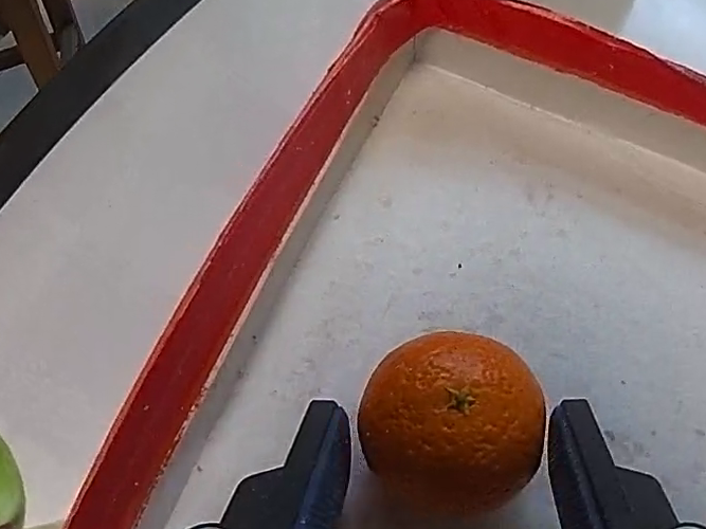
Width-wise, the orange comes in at thirty-three millimetres.
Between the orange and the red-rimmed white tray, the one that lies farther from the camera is the red-rimmed white tray.
